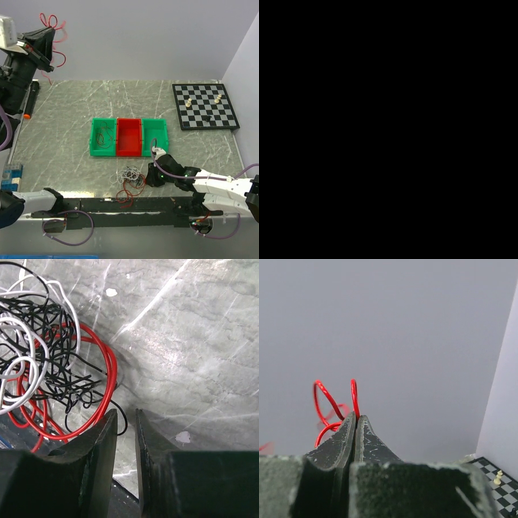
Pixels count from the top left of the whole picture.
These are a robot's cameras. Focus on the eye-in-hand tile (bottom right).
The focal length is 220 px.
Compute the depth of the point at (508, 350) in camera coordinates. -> 90.8 centimetres
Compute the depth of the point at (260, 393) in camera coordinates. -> 57.1 centimetres
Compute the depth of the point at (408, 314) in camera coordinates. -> 68.9 centimetres
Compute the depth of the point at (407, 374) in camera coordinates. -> 76.9 centimetres
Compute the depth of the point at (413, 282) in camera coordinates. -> 65.9 centimetres
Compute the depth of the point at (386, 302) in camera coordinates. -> 64.4 centimetres
